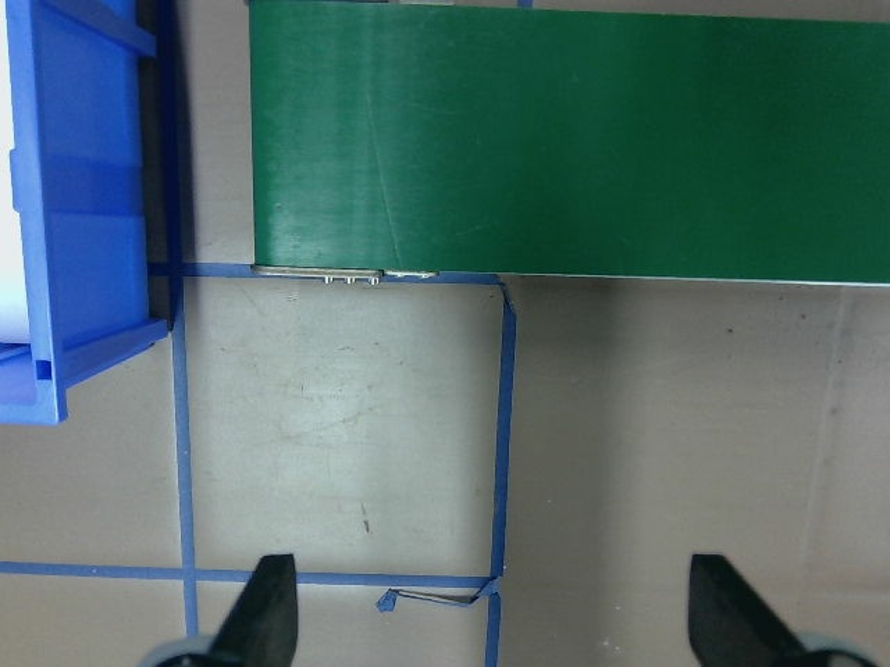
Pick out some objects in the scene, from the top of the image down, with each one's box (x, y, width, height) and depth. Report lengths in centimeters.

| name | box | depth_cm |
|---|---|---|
| blue plastic bin | [0, 0, 167, 424] | 36.1 |
| green conveyor belt | [250, 0, 640, 282] | 37.8 |
| white paper roll | [0, 1, 29, 342] | 43.8 |

